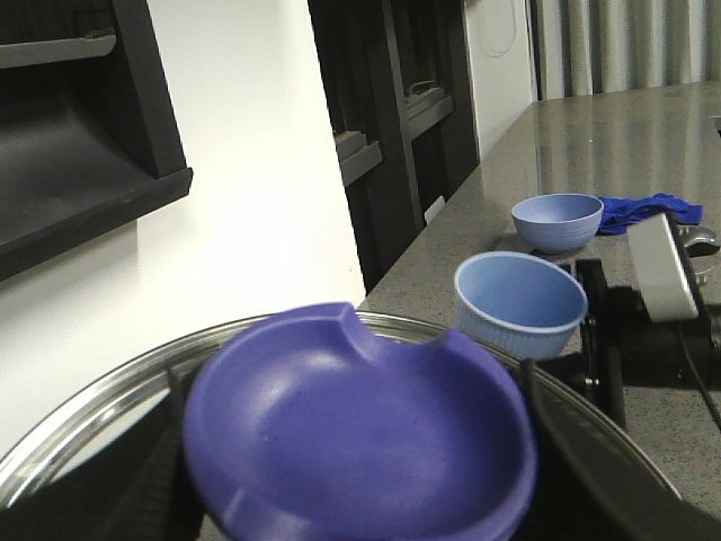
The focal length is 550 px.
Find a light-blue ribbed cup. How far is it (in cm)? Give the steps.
Pixel: (519, 303)
Edge pixels: (455, 275), (575, 328)
Apparent size = sqrt((575 - 455)^2 + (328 - 275)^2) = 131 px
Actual size ≈ 9.0 cm
Distance = focal length * actual size / apparent size = 550 * 9.0 / 131 = 37.8 cm
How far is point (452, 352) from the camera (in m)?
0.095
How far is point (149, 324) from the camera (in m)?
0.501
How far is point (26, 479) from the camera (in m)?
0.193
